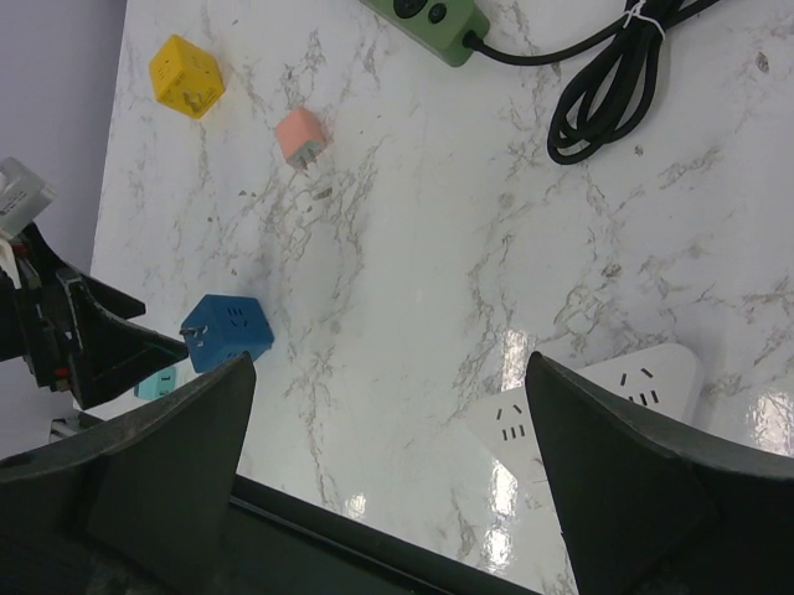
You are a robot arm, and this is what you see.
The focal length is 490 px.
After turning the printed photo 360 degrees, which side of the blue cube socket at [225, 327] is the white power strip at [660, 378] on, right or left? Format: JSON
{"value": "right"}
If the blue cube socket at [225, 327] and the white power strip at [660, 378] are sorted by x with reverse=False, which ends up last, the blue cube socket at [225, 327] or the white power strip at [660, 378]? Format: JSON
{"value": "the white power strip"}
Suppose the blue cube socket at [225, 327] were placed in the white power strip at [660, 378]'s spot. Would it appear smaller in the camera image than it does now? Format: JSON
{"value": "no"}
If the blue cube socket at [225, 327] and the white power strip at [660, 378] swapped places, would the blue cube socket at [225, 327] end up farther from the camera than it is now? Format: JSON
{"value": "no"}
